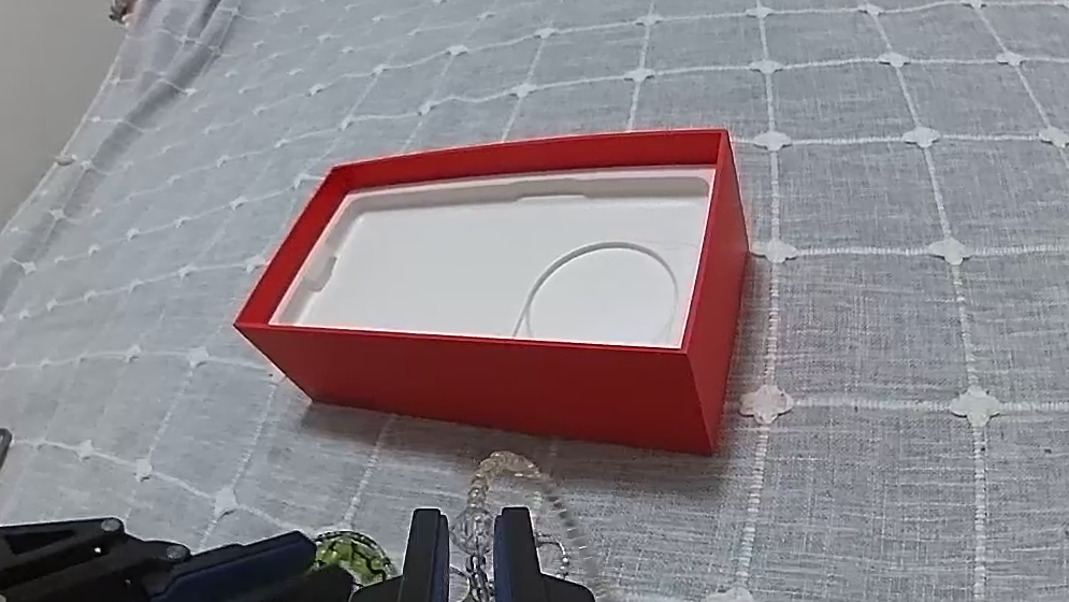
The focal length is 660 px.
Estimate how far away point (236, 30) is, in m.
0.788
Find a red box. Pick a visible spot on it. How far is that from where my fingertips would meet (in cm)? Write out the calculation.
Where the fingertips would meet: pixel (479, 542), depth ≈ 12.9 cm
Red box: pixel (627, 393), depth ≈ 19.2 cm
Ahead = object depth - fingertip depth = 19.2 - 12.9 = 6.3 cm
Right of the fingertips ≈ 4.4 cm
Down from the fingertips ≈ -2.7 cm
Straight-line distance = √(ahead² + right² + down²) = √(6.3² + 4.4² + (-2.7)²) = 8.1 cm
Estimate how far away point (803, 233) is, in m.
0.243
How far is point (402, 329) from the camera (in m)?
0.245
